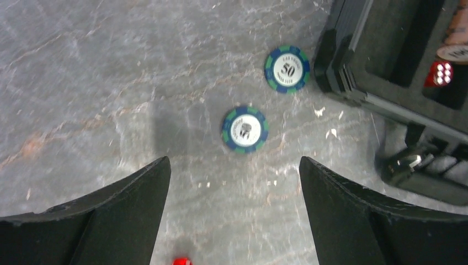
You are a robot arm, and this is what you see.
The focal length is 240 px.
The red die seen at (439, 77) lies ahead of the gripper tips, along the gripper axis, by 6 cm.
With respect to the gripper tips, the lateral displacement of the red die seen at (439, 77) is 16 cm to the right.
